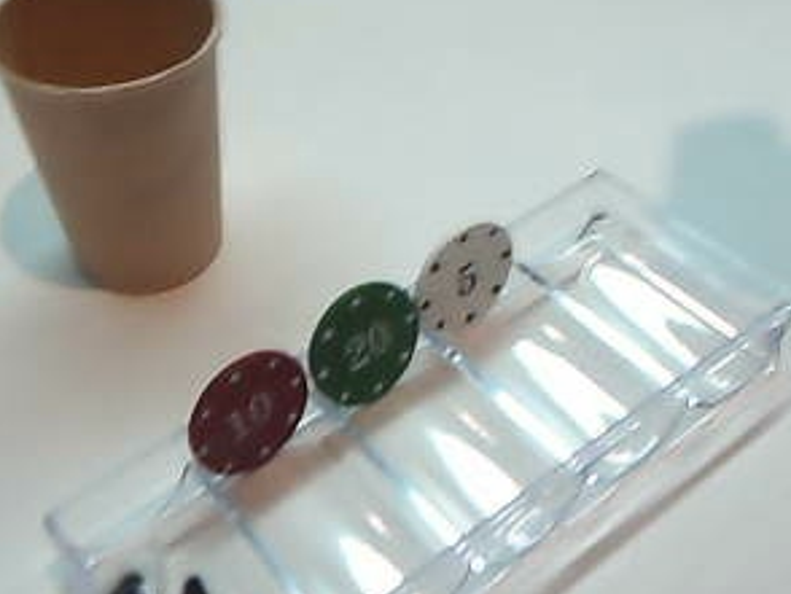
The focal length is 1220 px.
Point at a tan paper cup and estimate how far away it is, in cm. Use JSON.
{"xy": [100, 47], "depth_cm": 41.1}
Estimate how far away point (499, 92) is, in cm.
47.1
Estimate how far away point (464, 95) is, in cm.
47.1
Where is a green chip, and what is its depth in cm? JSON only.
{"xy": [364, 337], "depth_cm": 35.0}
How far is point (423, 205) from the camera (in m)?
0.426
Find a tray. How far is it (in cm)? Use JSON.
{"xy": [410, 525], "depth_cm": 32.8}
